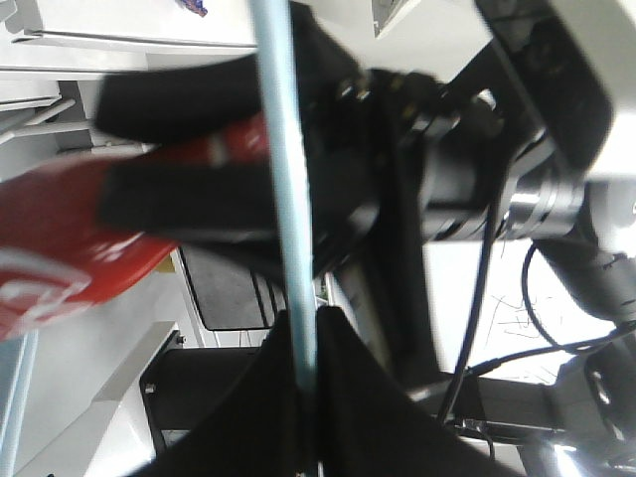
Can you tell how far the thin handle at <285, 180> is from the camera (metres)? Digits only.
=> 0.090
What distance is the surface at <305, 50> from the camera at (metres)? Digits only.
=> 0.188
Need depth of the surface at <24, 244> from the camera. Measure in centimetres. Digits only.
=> 14.0
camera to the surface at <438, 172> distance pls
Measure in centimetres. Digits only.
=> 18.1
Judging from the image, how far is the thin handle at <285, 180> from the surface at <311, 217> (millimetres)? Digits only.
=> 66
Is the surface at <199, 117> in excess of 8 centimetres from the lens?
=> Yes.
